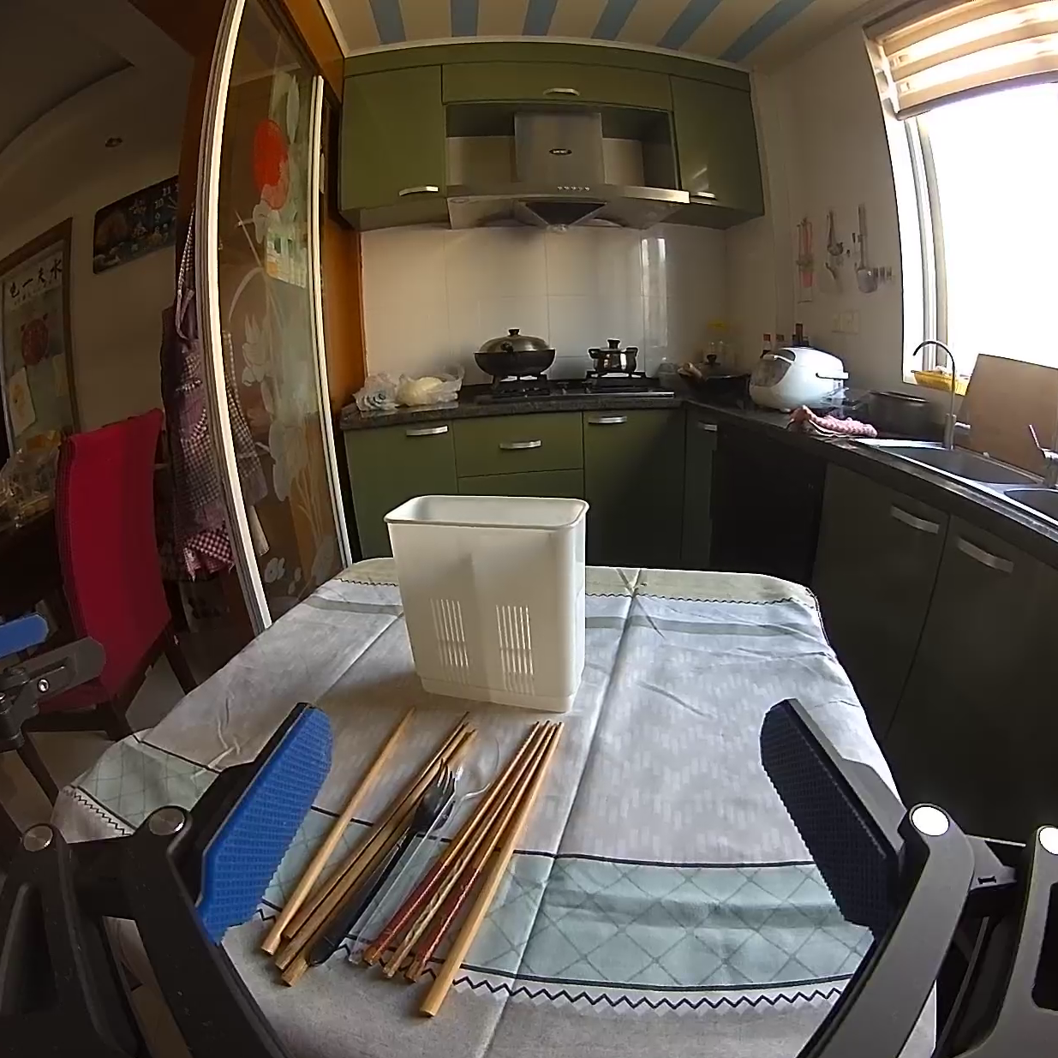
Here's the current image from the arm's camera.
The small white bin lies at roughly 0.364 m from the camera.
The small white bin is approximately 0.139 m in width.
